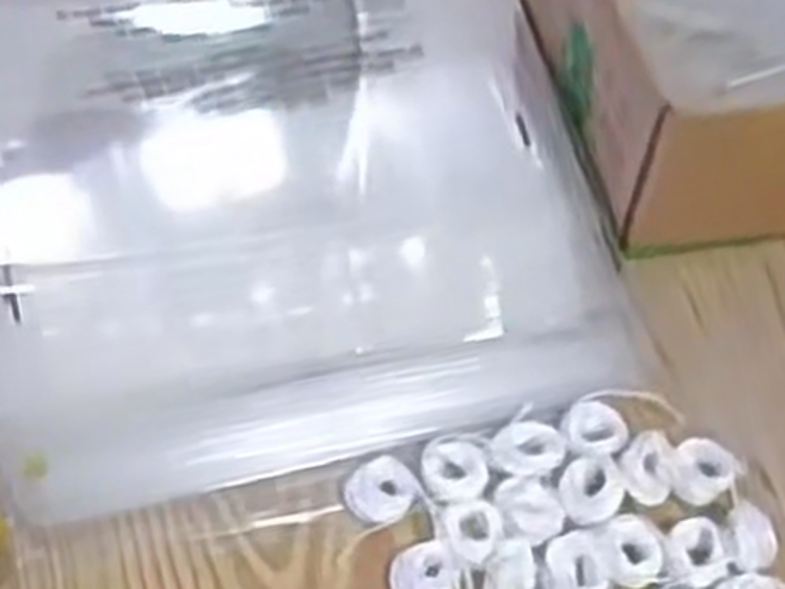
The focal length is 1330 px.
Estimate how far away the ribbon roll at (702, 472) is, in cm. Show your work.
Edges: (671, 471), (742, 471)
True size ~ 2.2 cm
Size in the image = 742 - 671 = 71 px
Distance from the camera = focal length * true size / size in the image = 1330 * 2.2 / 71 = 41.2 cm
